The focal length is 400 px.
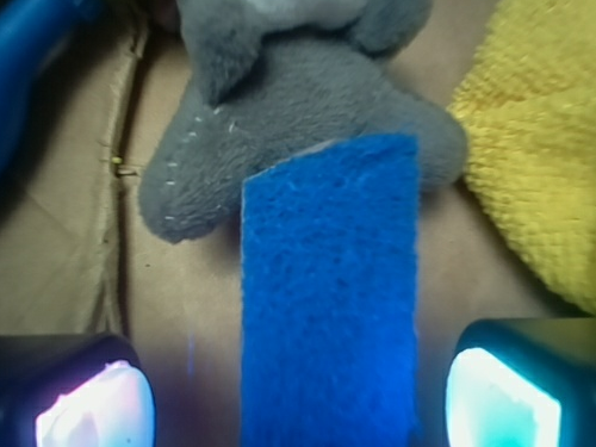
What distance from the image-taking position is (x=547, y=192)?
7.3cm

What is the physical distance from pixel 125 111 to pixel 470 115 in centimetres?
7.9

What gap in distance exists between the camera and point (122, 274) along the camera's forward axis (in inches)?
3.55

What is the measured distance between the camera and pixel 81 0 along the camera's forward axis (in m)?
0.08

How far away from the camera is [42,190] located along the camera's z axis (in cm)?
9.4

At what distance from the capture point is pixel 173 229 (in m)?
0.06

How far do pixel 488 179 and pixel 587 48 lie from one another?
28 mm

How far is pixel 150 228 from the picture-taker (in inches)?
2.50

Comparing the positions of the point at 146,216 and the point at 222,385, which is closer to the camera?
the point at 146,216

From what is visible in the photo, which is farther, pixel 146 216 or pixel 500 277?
pixel 500 277

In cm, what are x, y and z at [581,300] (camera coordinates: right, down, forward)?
(5.2, 1.4, 7.1)

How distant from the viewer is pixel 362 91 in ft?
0.22

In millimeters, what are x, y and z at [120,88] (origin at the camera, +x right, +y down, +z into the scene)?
(-43, -33, 93)

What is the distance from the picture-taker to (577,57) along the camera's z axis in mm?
67

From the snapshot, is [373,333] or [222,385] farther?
[222,385]

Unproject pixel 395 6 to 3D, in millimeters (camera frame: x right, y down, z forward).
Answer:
(17, -37, 66)

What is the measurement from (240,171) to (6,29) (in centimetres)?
6.6

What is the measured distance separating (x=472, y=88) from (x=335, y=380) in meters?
0.06

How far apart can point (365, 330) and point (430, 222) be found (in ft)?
0.14

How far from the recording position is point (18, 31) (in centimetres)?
7.9
